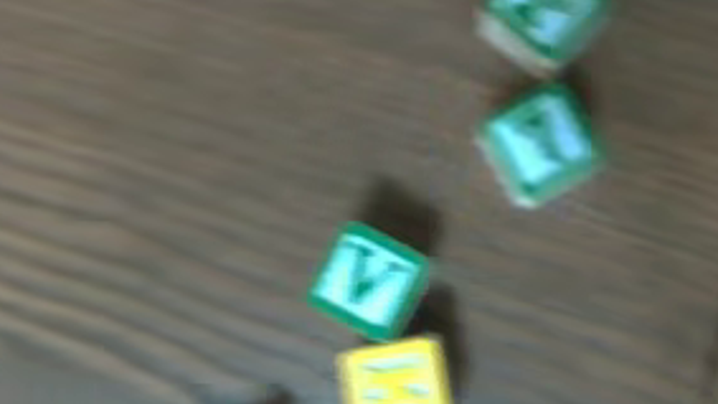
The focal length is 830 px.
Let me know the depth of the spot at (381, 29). Its depth is about 304 mm.
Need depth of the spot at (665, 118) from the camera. Roughly 286 mm.
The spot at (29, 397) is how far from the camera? The spot at (29, 397) sits about 311 mm away.
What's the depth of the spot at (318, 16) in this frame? Approximately 308 mm.
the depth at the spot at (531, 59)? It's roughly 277 mm from the lens.
